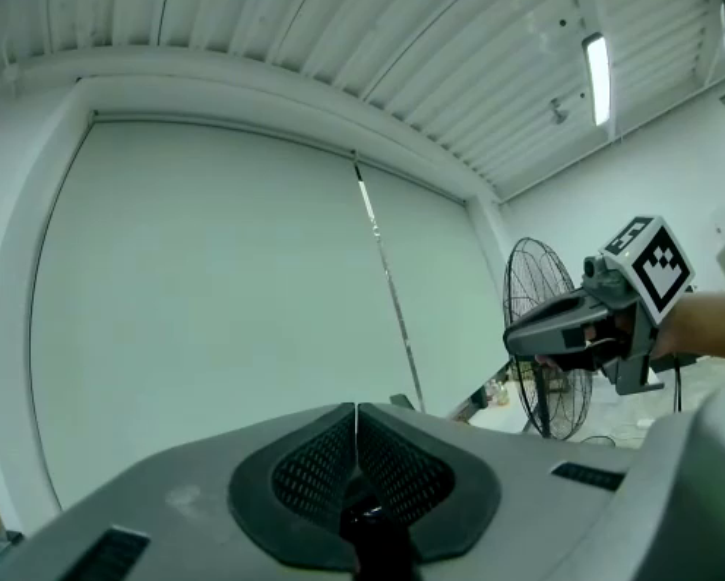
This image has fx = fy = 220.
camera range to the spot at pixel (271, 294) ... 86.0 centimetres.
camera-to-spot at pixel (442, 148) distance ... 198.1 centimetres.
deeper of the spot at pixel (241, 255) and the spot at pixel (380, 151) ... The spot at pixel (380, 151).
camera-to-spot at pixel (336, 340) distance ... 98.2 centimetres.
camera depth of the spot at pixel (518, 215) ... 276.2 centimetres.
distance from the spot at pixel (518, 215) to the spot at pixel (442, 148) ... 166.3 centimetres.
